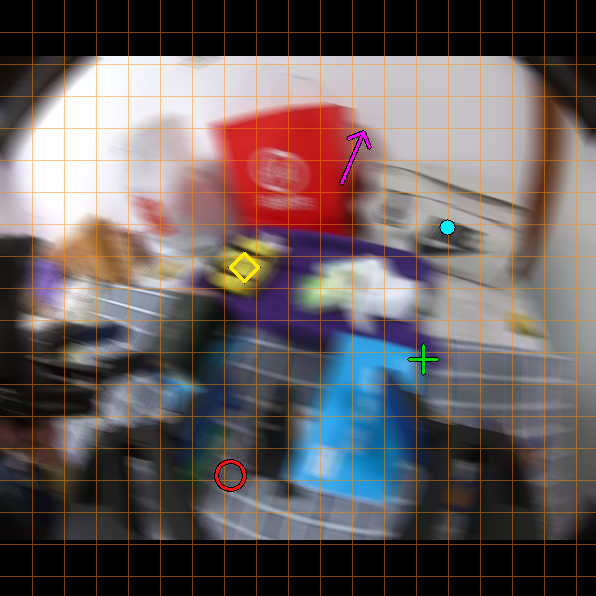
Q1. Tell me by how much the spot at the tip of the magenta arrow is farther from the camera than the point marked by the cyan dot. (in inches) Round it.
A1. 2 in

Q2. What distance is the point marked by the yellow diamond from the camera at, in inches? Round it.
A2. 15 in

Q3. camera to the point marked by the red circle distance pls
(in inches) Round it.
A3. 8 in

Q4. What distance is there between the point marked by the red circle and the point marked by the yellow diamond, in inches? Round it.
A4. 12 in

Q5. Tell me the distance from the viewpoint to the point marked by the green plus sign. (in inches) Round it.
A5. 10 in

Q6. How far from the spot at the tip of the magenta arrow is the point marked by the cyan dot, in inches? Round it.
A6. 11 in

